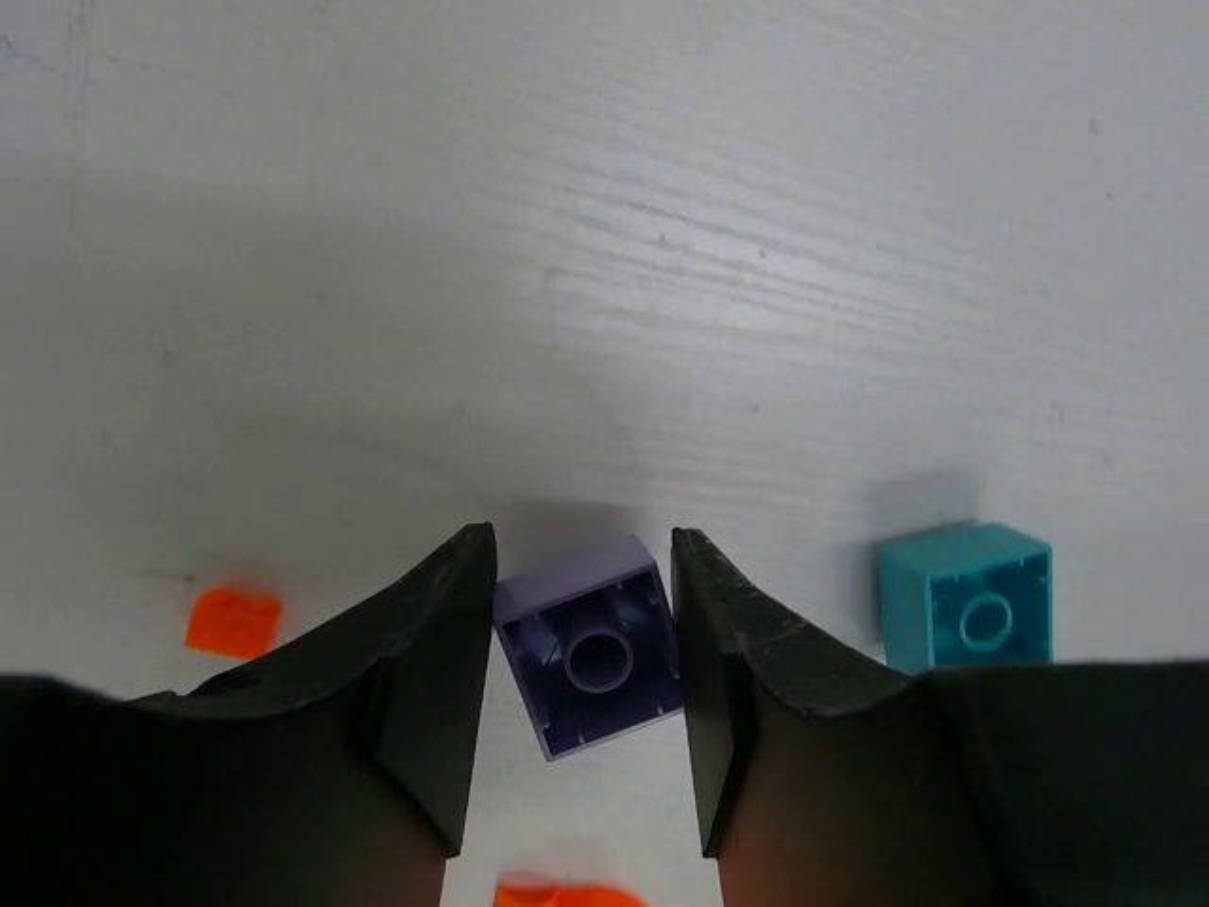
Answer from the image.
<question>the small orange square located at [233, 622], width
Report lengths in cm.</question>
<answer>My estimate is 1.6 centimetres.</answer>
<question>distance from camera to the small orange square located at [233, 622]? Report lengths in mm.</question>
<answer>149 millimetres.</answer>
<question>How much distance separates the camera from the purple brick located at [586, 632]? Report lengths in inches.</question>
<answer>5.1 inches.</answer>
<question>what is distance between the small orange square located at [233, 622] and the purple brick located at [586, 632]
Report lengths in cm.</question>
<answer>Roughly 7.5 centimetres in a straight line.</answer>
